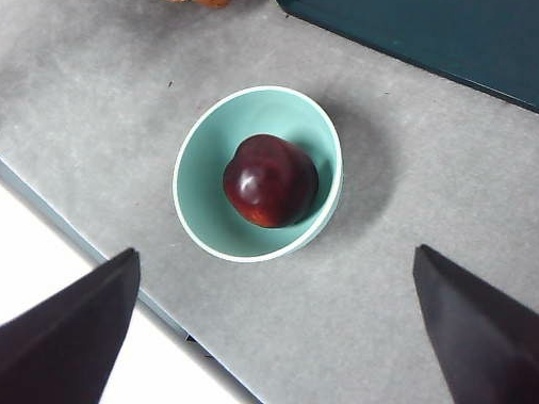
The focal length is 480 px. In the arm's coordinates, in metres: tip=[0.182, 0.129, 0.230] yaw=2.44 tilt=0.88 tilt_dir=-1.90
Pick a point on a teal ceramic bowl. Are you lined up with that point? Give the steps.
Teal ceramic bowl: at (207, 213)
Spot straight below the gripper: (411, 327)
Offset right in the image ≈ -0.124 m
Offset up in the image ≈ 0.072 m
Image right, in the arm's axes = (cos(yaw), sin(yaw)) = (cos(2.44), sin(2.44)) = (-0.764, 0.645)
Image up, in the arm's axes = (-sin(yaw), cos(yaw)) = (-0.645, -0.764)
Move = offset right · image right + offset up · image up = -0.124 · (-0.764, 0.645) + 0.072 · (-0.645, -0.764) = (0.048, -0.135) m
New position = tip + move = (0.182, 0.129) + (0.048, -0.135) = (0.230, -0.006) m
Length of the move = √(0.048² + (-0.135)²) = 0.143 m
Lined up (within 0.02 m)? 0.143 ≥ 0.02, so no
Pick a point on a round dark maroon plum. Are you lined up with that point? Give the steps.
Round dark maroon plum: at (268, 181)
Spot straight below the gripper: (411, 327)
Offset right in the image ≈ -0.068 m
Offset up in the image ≈ 0.082 m
Image right, in the arm's axes = (cos(yaw), sin(yaw)) = (cos(2.44), sin(2.44)) = (-0.764, 0.645)
Image up, in the arm's axes = (-sin(yaw), cos(yaw)) = (-0.645, -0.764)
Move = offset right · image right + offset up · image up = -0.068 · (-0.764, 0.645) + 0.082 · (-0.645, -0.764) = (-0.001, -0.107) m
New position = tip + move = (0.182, 0.129) + (-0.001, -0.107) = (0.181, 0.022) m
Length of the move = √((-0.001)² + (-0.107)²) = 0.107 m
Lined up (within 0.02 m)? 0.107 ≥ 0.02, so no
